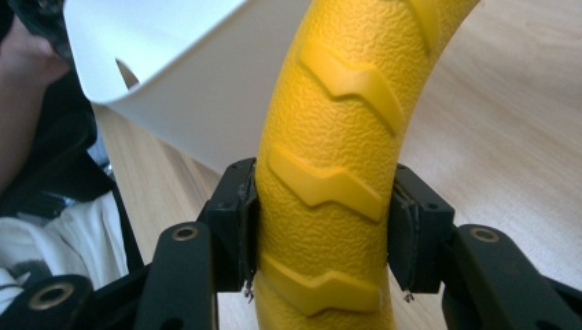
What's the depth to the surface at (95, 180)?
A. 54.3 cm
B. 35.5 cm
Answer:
A
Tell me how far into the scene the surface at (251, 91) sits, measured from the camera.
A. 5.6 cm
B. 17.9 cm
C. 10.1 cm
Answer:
B
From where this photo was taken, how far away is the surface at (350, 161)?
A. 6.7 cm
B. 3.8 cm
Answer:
A
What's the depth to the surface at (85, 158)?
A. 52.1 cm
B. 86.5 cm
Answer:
A
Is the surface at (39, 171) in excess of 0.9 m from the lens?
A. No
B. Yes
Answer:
A
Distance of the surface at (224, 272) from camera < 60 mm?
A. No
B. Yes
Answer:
A
